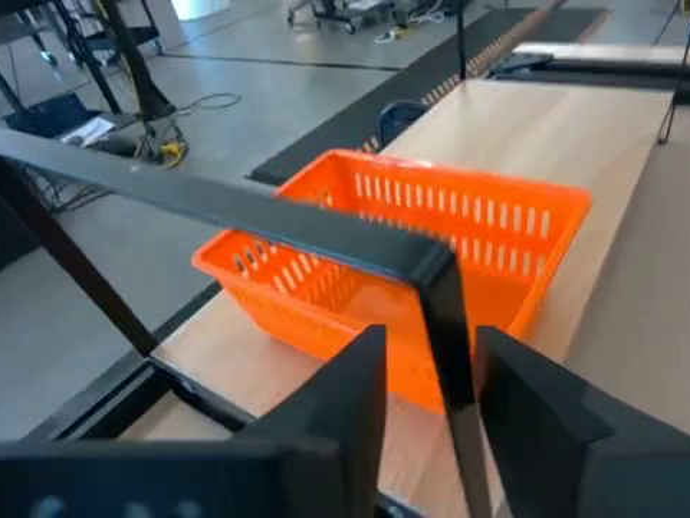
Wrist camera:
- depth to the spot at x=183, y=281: 1.86 meters
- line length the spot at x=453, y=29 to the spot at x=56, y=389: 3.38 meters
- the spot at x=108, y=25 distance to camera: 2.97 meters
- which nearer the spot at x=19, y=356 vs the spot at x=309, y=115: the spot at x=19, y=356
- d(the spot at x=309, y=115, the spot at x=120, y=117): 1.32 meters
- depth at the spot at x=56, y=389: 1.53 meters
